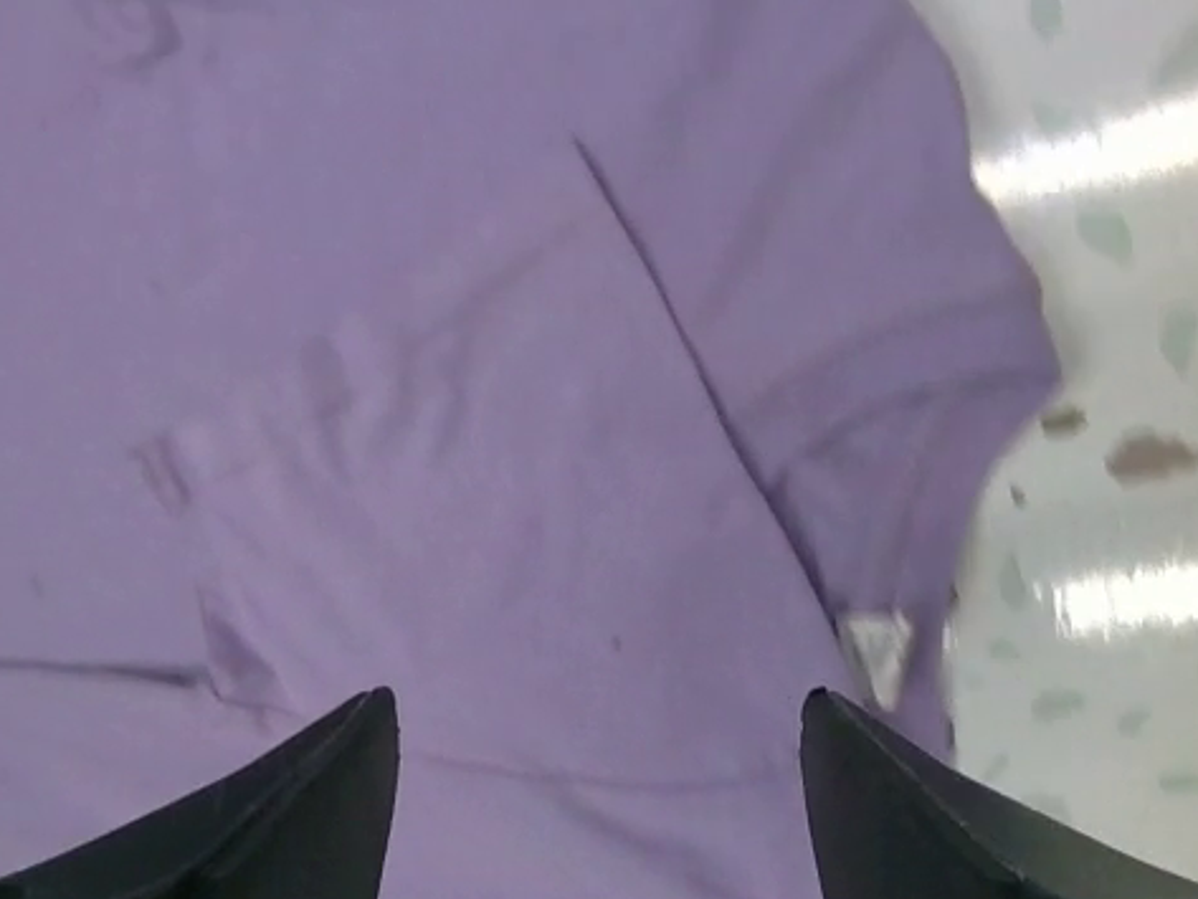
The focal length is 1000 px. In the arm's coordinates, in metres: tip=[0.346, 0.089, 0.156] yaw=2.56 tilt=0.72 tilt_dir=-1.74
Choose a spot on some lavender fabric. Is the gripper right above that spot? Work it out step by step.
Lavender fabric: pixel (561, 338)
Spot straight below the gripper: (773, 548)
Error right in the picture ≈ -0.062 m
Error up in the picture ≈ 0.058 m
Picture right, in the arm's axes = (cos(yaw), sin(yaw)) = (cos(2.56), sin(2.56)) = (-0.836, 0.549)
Picture up, in the arm's axes = (-sin(yaw), cos(yaw)) = (-0.549, -0.836)
Move = error right × picture right + error up × picture up = -0.062 × (-0.836, 0.549) + 0.058 × (-0.549, -0.836) = (0.020, -0.083) m
New position = tip + move = (0.346, 0.089) + (0.020, -0.083) = (0.366, 0.006) m
Distance to move = √(0.020² + (-0.083)²) = 0.085 m
Lined up (within 0.02 m)? 0.085 ≥ 0.02, so no
